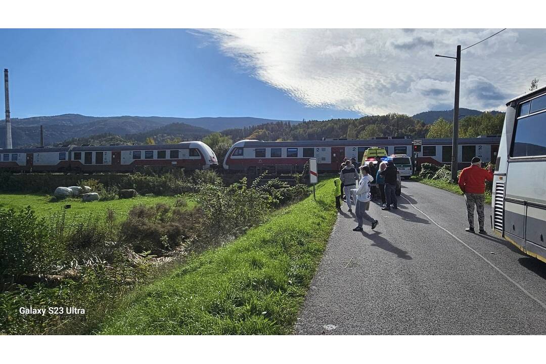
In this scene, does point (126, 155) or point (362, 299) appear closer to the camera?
point (362, 299)

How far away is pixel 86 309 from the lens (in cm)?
465

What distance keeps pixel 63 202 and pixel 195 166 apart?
14484 millimetres

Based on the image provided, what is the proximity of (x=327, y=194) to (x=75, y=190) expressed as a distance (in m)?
17.4

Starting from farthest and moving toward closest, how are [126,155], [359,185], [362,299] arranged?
1. [126,155]
2. [359,185]
3. [362,299]

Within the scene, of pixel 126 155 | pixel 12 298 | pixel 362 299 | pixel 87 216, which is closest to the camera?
pixel 362 299

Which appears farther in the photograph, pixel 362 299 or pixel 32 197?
pixel 32 197

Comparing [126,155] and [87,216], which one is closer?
[87,216]

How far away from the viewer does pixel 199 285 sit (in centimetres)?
494

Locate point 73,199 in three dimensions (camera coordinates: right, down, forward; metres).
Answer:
(-12.52, 1.13, 21.19)

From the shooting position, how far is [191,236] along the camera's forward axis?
506 inches

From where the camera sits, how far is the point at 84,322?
14.1 feet

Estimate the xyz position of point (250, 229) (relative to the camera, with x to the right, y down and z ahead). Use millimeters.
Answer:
(-709, 1505, 10633)

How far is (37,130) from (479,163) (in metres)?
39.5

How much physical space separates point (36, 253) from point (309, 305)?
19.4ft

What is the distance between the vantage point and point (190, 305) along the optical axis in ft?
13.5

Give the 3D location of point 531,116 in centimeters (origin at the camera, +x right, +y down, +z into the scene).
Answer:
(427, -108, 559)

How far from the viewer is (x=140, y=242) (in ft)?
40.7

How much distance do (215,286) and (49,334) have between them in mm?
1992

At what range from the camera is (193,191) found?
80.7ft

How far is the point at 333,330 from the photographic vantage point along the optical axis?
3543 millimetres

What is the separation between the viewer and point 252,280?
189 inches

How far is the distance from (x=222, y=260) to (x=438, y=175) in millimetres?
20826
